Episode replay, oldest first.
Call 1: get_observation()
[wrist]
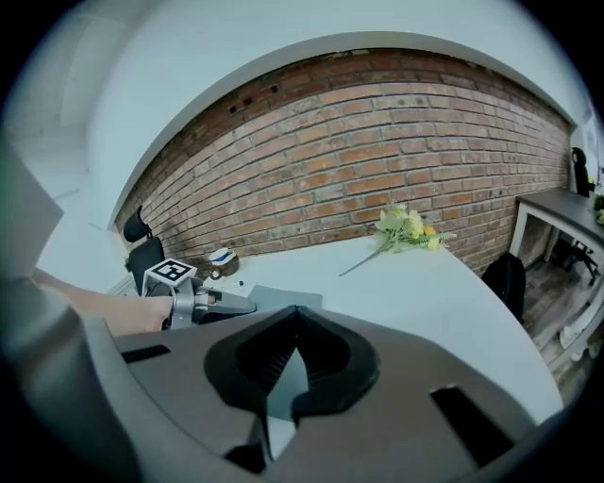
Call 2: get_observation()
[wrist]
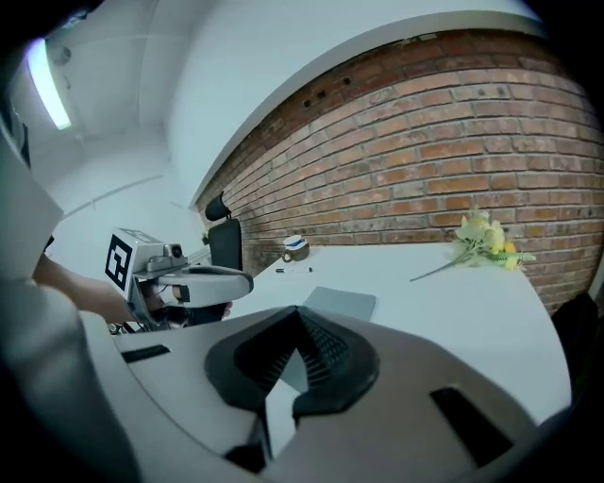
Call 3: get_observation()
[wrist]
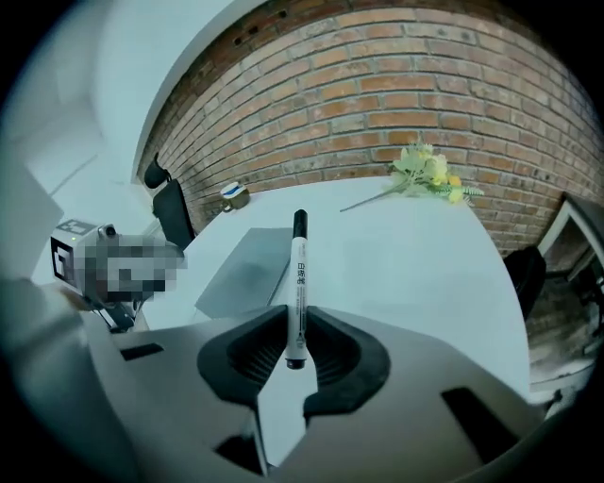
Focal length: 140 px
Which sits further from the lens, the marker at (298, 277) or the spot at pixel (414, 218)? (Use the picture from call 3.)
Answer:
The spot at pixel (414, 218).
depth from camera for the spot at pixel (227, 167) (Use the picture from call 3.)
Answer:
~703 mm.
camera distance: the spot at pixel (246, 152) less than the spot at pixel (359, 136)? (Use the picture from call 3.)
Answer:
No.
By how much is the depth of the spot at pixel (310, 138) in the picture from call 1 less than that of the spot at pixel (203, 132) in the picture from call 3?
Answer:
113 mm.
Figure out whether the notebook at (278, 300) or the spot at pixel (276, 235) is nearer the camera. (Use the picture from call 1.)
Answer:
The notebook at (278, 300).
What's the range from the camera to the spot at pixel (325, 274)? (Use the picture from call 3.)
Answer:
~212 mm.
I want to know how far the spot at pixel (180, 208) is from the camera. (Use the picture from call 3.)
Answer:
~671 mm.
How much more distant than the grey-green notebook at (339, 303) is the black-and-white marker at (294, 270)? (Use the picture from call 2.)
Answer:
~214 mm.
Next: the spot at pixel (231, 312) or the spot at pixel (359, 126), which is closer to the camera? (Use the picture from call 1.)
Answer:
The spot at pixel (231, 312).
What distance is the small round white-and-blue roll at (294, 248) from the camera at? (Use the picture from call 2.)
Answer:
~543 mm.
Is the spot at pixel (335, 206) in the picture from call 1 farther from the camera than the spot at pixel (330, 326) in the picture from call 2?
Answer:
Yes.
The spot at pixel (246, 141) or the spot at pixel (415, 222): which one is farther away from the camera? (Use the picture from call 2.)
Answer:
The spot at pixel (246, 141).
